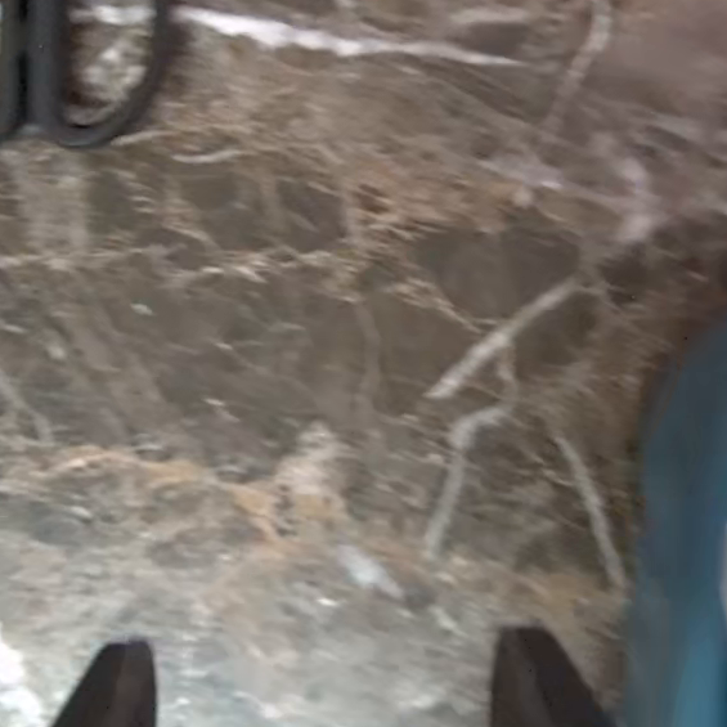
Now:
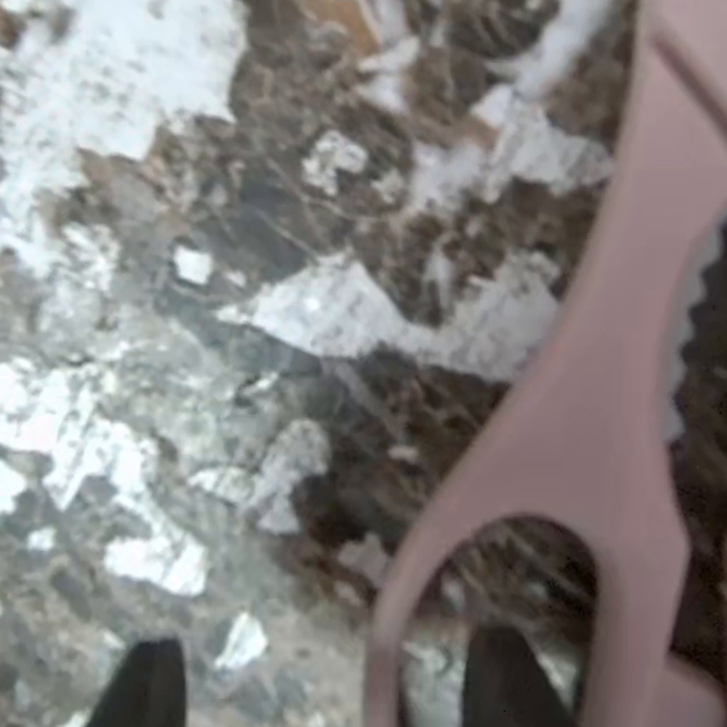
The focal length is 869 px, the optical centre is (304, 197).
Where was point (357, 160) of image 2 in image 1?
out of view
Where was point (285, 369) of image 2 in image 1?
out of view
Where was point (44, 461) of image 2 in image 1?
out of view
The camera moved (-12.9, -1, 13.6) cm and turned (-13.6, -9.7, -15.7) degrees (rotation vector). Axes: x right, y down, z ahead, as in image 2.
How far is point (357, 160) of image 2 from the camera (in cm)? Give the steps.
In image 1: out of view, so can't triangulate
Depth ~ 10.7 cm
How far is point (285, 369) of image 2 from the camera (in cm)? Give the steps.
In image 1: out of view, so can't triangulate
Depth ~ 11.3 cm
